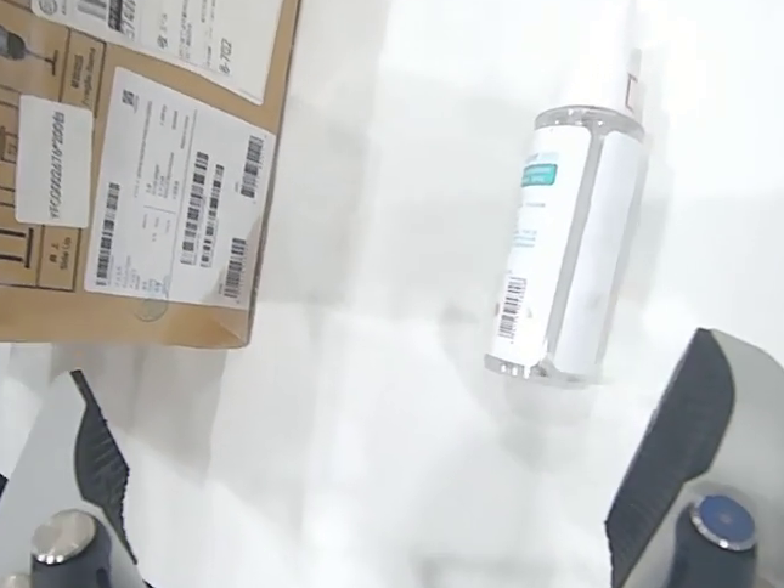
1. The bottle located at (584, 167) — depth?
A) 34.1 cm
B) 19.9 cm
B
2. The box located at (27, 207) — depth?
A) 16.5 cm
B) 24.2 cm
B
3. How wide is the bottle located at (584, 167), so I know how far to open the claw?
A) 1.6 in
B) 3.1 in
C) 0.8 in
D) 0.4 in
A
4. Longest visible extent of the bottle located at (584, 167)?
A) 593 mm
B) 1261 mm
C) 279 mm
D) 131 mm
D
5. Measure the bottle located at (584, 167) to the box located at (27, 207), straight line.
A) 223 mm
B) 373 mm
A
